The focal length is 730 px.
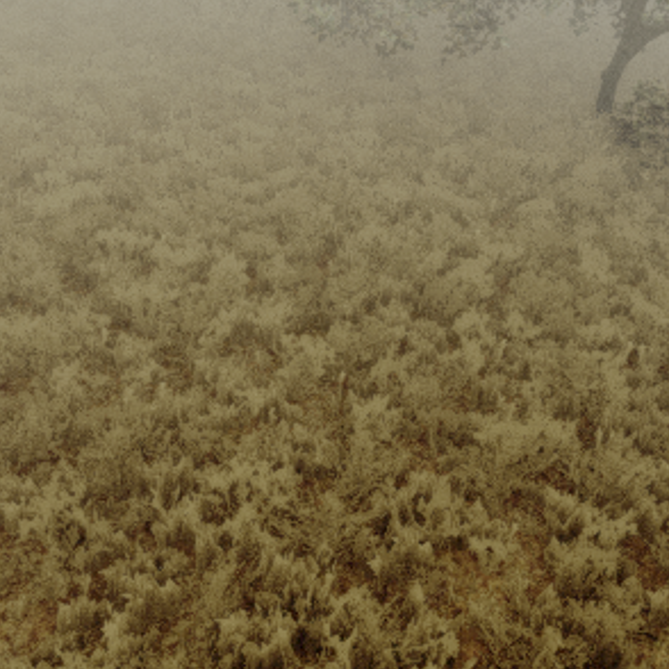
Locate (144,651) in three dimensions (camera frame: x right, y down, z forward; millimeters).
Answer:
(-1181, 2027, 5512)

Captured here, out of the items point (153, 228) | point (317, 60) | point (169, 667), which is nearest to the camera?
point (169, 667)

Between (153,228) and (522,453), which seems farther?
(153,228)

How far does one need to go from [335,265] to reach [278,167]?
304 centimetres

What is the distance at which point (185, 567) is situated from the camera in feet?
19.7

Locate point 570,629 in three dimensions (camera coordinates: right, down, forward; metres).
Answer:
(1.82, 2.19, 5.71)

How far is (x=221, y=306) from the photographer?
839 cm

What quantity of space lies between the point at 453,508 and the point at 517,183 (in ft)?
24.9

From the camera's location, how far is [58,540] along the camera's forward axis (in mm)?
6015

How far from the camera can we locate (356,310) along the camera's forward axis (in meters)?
8.72

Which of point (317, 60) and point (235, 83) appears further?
point (317, 60)

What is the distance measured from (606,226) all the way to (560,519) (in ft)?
22.5

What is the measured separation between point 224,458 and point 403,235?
484cm

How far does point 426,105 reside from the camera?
1455 cm

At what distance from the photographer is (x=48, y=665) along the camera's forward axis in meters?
5.22

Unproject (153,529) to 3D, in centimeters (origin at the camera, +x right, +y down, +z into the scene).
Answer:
(-126, 136, 597)

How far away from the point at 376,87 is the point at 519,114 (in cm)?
345

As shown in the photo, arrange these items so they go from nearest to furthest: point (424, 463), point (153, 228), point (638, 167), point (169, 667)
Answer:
point (169, 667) < point (424, 463) < point (153, 228) < point (638, 167)

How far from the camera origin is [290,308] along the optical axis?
27.2ft

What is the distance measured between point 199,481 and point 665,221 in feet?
30.7

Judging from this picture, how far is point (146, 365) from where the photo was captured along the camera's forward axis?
7.81 meters

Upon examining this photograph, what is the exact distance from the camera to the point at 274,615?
5.68 m

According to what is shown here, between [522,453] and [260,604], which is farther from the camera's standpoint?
[522,453]
